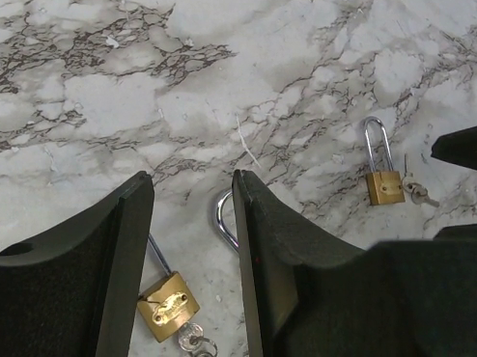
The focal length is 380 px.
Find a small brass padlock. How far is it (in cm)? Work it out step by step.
Pixel: (167, 304)
Endpoints: (146, 320), (189, 291)
Size in the image = √((189 - 146)² + (320 - 291)²) = 52 px
True size ≈ 2.8 cm
Distance = focal length · true size / size in the image = 380 · 2.8 / 52 = 20.5 cm
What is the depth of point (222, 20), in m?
0.29
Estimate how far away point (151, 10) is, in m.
0.27
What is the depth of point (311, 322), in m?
0.05
